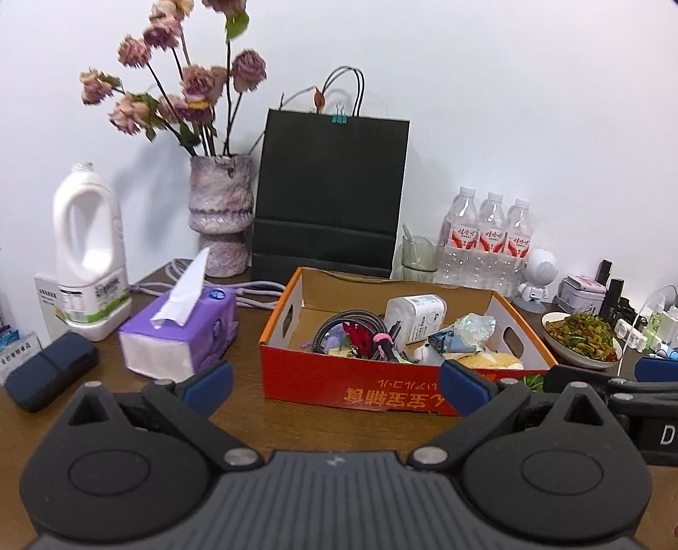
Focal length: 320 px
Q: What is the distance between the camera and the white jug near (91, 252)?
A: 0.356 m
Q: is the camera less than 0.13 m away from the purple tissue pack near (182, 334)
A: no
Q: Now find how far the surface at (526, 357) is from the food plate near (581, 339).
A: 0.162 m
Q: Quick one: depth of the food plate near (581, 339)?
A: 0.417 m
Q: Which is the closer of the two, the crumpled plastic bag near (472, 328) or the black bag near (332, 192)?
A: the crumpled plastic bag
